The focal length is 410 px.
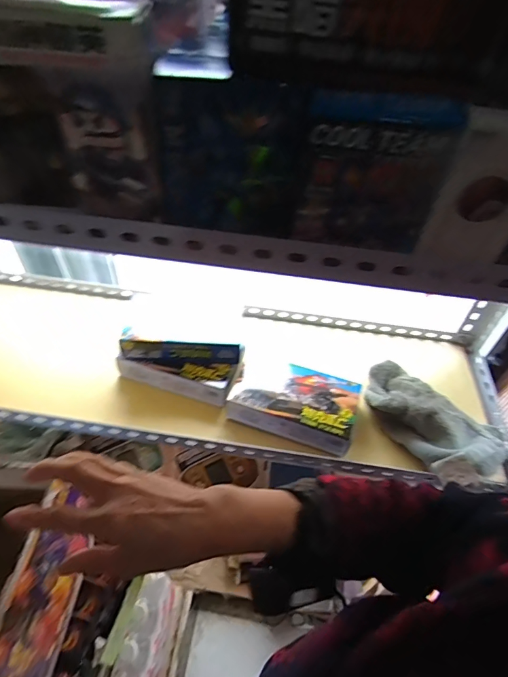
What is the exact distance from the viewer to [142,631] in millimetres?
813

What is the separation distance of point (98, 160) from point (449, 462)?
18.86 inches

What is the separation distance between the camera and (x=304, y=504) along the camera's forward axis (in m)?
0.315

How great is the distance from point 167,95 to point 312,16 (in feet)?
0.299

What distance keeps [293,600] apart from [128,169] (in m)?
0.339

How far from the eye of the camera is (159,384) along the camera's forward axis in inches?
22.69

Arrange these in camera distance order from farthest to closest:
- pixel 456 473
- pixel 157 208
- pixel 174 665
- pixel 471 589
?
pixel 174 665
pixel 456 473
pixel 157 208
pixel 471 589

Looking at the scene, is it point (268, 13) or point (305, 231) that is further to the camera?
point (305, 231)

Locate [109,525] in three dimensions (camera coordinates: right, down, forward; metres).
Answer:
(-0.097, 0.126, 0.272)

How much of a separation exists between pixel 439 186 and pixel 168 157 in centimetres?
17.1

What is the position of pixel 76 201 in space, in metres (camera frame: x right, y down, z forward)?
(-0.127, -0.098, 0.289)

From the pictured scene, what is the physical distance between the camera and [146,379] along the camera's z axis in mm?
578

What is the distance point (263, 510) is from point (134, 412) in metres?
0.302

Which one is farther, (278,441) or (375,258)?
(278,441)

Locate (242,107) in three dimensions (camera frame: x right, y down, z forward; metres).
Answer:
(-0.007, -0.141, 0.246)

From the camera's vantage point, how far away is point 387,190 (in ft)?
0.803

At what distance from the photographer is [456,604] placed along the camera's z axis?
210 mm

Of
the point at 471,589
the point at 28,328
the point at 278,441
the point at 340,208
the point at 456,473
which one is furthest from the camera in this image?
the point at 28,328

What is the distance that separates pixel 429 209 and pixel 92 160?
0.717 ft

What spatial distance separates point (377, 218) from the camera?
10.29 inches

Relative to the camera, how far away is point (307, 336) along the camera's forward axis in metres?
0.711

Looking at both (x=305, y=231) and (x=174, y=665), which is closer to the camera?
(x=305, y=231)

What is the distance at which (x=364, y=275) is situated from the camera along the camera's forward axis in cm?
29.7
